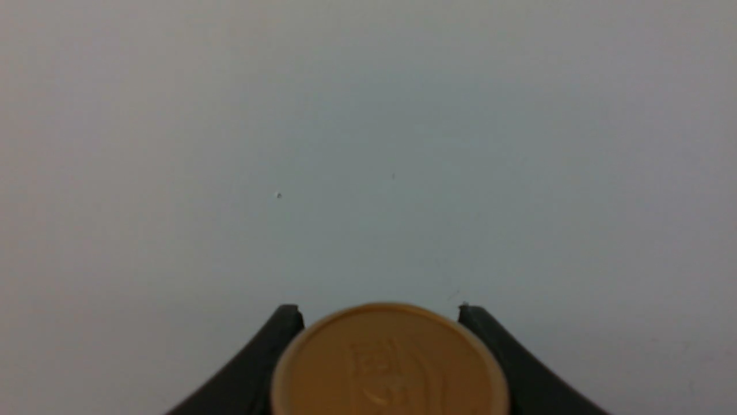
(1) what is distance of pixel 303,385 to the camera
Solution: ~3.1 in.
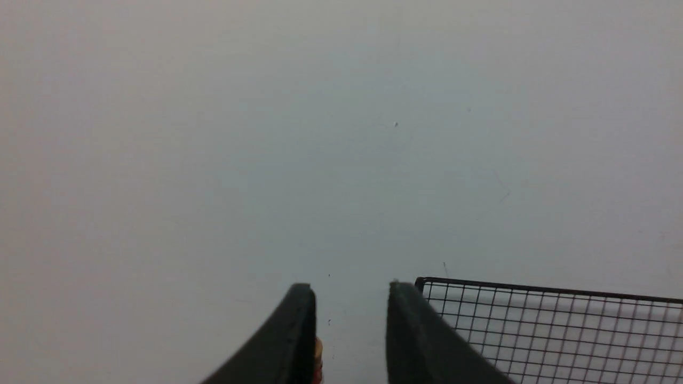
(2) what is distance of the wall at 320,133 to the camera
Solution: ~15.7 in.
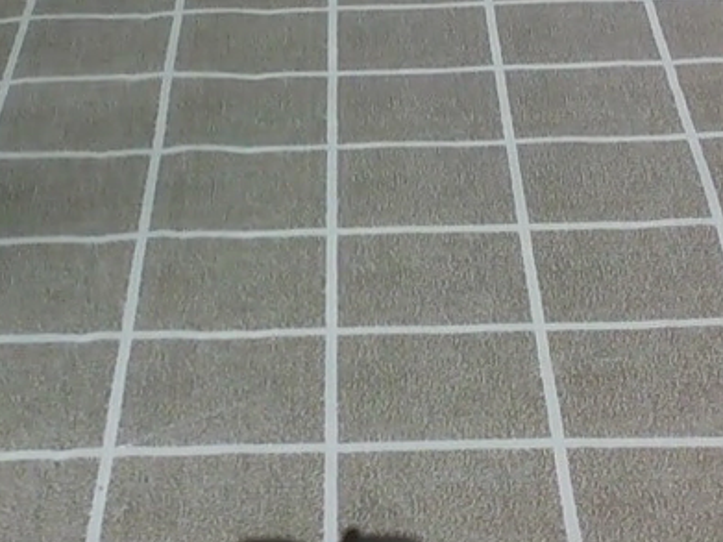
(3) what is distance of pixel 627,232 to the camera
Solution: ~16.1 in.
